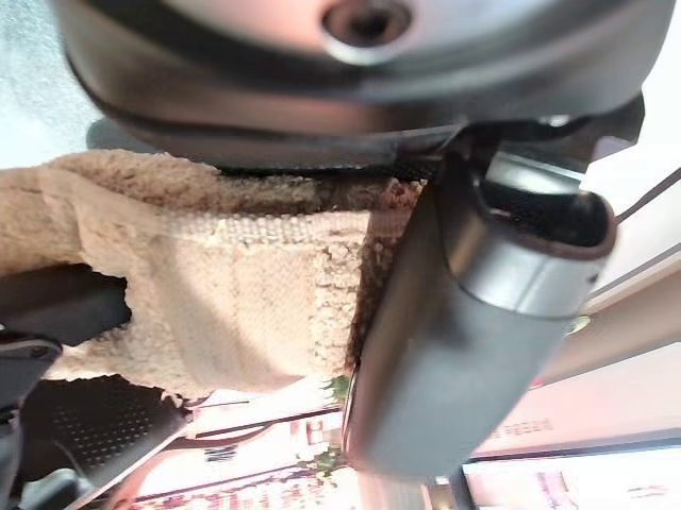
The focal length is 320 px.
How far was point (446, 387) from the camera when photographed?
69mm

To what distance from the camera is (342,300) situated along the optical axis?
0.078m

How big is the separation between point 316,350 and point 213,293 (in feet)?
0.099

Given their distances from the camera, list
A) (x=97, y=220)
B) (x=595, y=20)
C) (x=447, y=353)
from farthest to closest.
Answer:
(x=97, y=220)
(x=447, y=353)
(x=595, y=20)

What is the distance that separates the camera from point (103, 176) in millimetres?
85

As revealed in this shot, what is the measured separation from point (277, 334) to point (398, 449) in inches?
1.73

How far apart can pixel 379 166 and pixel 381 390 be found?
0.167 ft

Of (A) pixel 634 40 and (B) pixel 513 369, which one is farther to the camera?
(B) pixel 513 369

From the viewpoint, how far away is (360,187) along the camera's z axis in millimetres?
73

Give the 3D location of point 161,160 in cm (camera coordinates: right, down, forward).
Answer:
(-5.1, -2.8, 8.2)

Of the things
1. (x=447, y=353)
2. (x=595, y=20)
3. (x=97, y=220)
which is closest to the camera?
(x=595, y=20)

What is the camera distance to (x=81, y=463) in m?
0.152

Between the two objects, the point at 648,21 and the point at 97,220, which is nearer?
the point at 648,21

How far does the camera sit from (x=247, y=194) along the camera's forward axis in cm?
7.3

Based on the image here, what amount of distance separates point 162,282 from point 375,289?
0.185 feet

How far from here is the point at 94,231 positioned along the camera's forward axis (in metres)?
0.087

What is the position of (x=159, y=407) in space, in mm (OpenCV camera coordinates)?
(-108, 73, 174)

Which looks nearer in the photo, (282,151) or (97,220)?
(282,151)

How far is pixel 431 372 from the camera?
0.067 m

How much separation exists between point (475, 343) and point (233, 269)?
0.055 metres

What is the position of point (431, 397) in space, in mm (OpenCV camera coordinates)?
(16, 28, 72)

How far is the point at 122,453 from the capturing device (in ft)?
0.519

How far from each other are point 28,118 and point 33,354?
2.538ft
